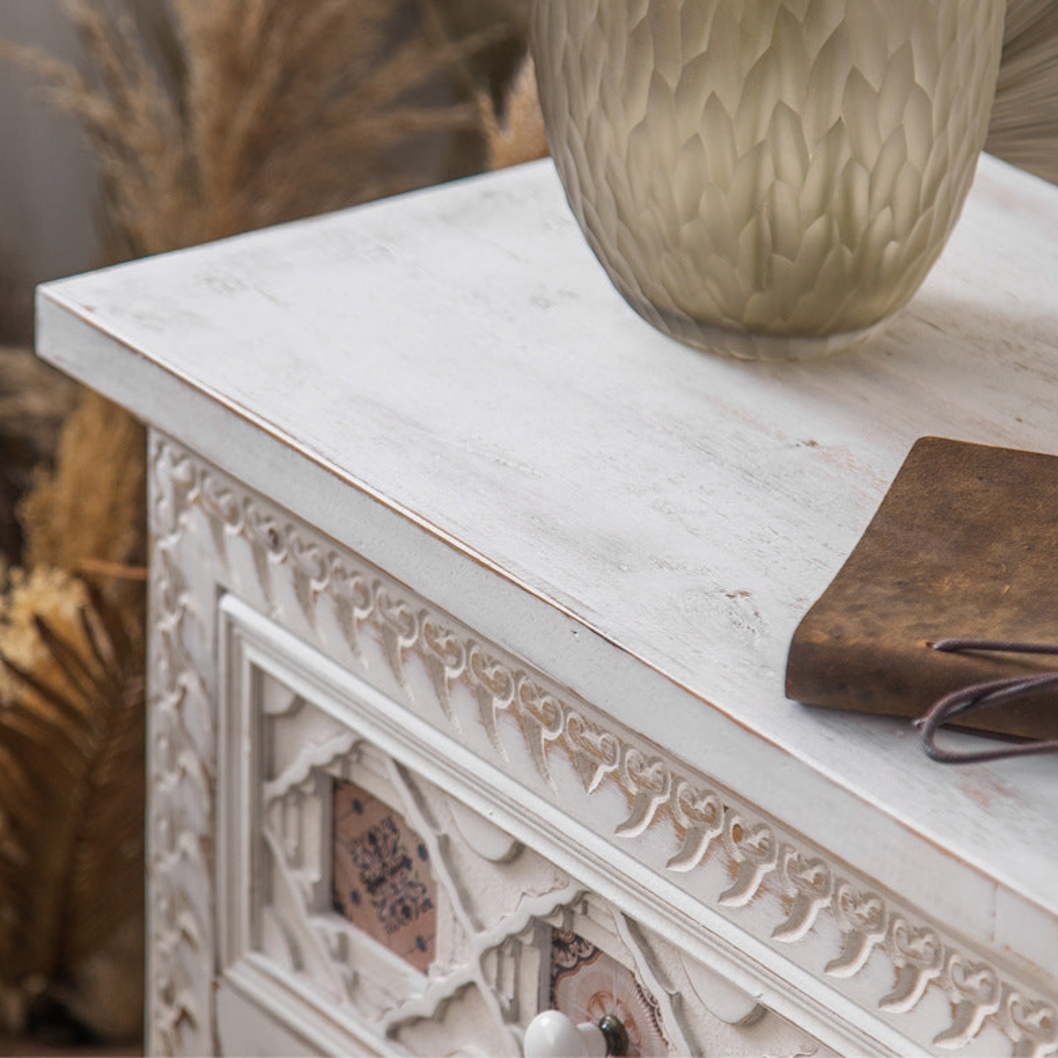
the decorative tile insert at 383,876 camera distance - 0.735 metres
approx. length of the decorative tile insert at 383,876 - 0.065 metres
